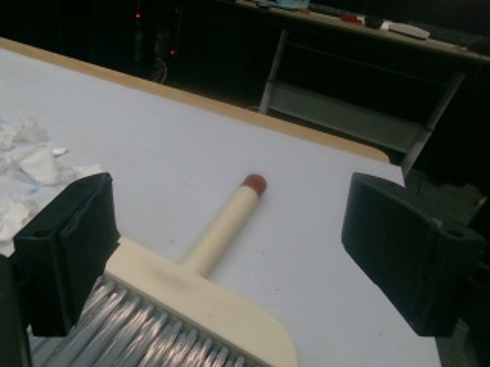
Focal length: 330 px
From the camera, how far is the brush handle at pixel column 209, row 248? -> Maybe 10.1 inches.
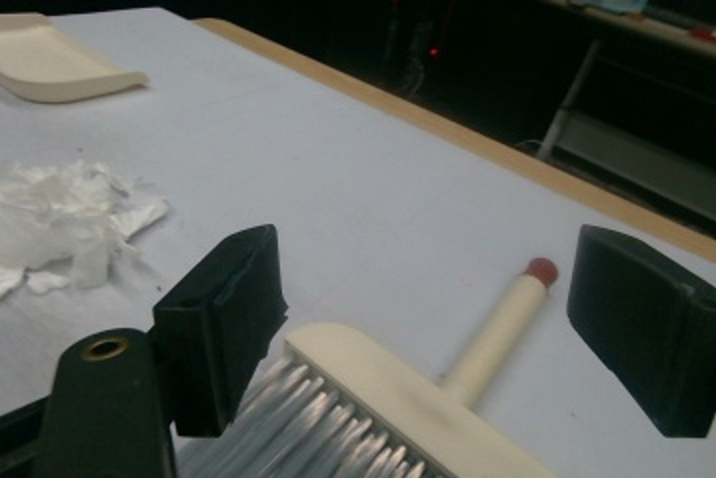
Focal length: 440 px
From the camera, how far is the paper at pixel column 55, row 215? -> Maybe 9.6 inches.
